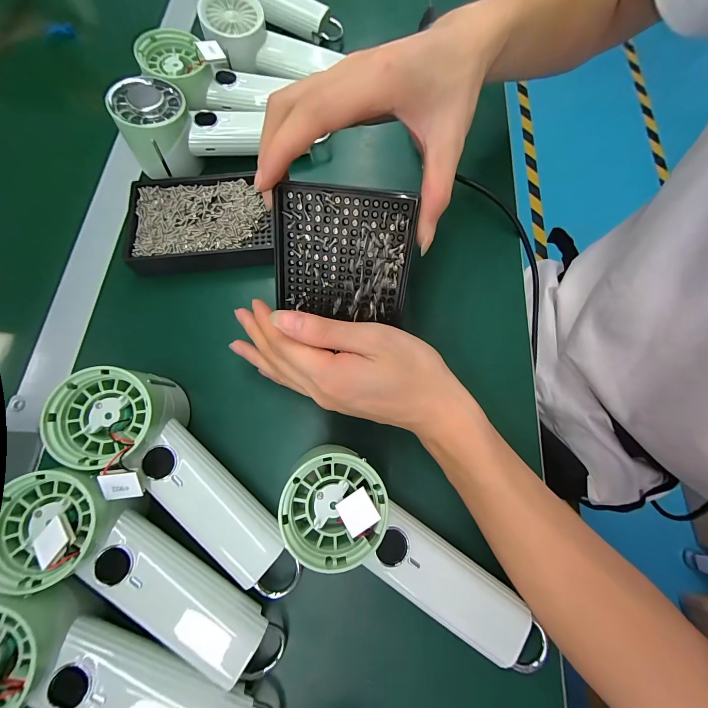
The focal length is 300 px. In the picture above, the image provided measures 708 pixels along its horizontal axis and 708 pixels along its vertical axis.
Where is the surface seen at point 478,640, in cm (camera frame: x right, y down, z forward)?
(7.8, 17.9, 19.0)

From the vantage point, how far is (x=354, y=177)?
0.227m

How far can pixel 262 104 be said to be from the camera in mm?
317

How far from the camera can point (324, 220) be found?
19.8 centimetres

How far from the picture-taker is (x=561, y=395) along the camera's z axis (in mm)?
336

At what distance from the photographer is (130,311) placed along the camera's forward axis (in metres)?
0.273

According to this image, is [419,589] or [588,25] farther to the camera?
[588,25]

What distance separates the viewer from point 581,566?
17.0 cm

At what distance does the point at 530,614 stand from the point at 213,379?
283 mm

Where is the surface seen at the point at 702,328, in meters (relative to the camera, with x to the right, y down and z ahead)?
(0.237, -0.017, 0.206)

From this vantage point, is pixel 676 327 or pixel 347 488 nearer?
pixel 347 488

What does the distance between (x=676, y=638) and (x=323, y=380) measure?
0.246 metres

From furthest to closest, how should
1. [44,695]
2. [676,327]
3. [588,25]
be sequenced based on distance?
[588,25], [676,327], [44,695]

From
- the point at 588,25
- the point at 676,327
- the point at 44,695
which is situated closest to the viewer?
the point at 44,695

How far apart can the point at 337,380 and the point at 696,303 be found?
9.87 inches

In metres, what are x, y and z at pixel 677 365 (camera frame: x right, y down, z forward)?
(0.237, 0.008, 0.222)

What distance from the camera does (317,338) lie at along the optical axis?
191mm

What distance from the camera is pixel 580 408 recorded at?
32.0 cm

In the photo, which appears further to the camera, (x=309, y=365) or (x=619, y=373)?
(x=619, y=373)

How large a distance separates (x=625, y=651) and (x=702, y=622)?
1.090m

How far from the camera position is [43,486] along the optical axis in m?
0.187

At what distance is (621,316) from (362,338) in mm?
231

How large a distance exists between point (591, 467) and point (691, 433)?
0.130 m
